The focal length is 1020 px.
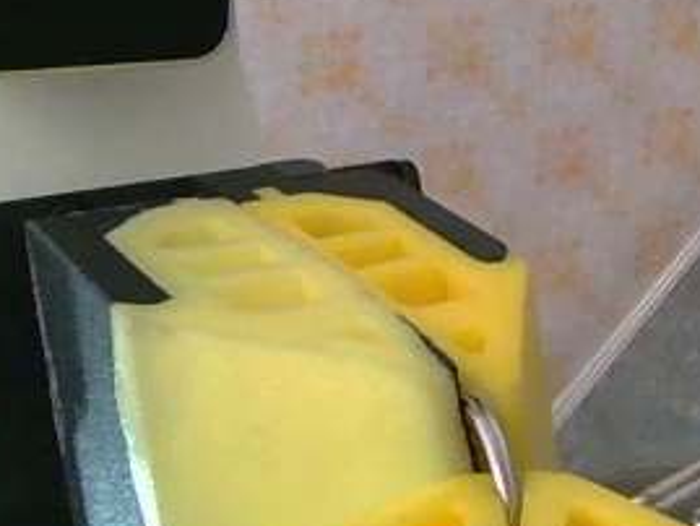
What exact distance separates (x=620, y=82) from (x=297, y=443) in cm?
73.4

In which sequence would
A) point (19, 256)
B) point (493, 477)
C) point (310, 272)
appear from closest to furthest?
point (493, 477)
point (310, 272)
point (19, 256)

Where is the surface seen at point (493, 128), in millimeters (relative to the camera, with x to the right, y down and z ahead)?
(110, -103, 773)

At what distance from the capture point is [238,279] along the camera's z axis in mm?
117

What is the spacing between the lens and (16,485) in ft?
0.513

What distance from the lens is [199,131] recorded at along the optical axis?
0.170 m

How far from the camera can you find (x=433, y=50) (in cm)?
74.8

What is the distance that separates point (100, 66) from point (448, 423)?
0.303 feet

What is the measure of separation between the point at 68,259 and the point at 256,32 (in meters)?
0.621

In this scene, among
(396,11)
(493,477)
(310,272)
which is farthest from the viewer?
(396,11)

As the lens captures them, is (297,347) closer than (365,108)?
Yes

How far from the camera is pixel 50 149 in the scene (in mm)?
161

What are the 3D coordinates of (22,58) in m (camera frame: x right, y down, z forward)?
(-0.047, -0.030, 0.155)

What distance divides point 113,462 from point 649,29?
0.739m

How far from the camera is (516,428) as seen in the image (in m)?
0.100

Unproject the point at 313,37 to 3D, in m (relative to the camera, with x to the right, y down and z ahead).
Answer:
(-0.026, -0.161, 0.729)

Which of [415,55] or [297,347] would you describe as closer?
[297,347]

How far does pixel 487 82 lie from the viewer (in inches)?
30.04

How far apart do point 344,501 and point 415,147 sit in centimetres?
67.7

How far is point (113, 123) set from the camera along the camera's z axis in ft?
0.538

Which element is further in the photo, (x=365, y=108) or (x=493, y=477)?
(x=365, y=108)

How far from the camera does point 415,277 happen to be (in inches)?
4.91

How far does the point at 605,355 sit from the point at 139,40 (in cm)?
64.5
